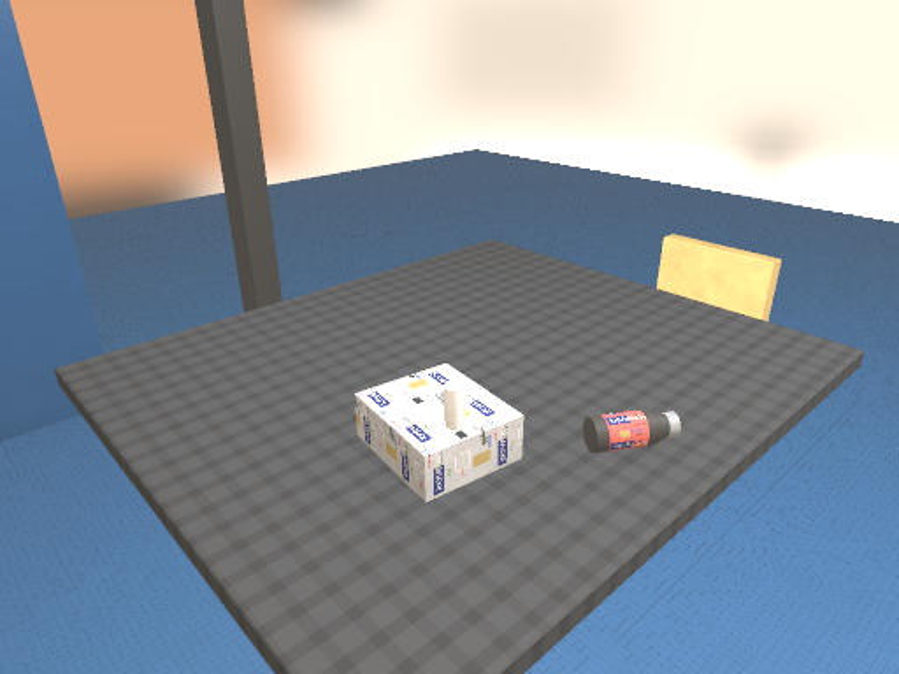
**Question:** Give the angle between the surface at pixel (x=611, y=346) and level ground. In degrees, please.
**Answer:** 0

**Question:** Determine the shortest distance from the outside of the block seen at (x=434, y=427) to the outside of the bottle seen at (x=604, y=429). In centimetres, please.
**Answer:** 8.2

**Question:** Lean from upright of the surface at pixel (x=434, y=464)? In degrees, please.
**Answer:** 0

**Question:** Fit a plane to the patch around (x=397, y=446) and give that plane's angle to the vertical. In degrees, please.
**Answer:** 1

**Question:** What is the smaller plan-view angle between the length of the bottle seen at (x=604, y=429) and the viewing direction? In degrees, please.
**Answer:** 79

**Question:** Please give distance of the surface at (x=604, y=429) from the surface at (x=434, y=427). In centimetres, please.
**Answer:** 19.6

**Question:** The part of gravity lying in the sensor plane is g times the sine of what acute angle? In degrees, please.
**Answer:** 64

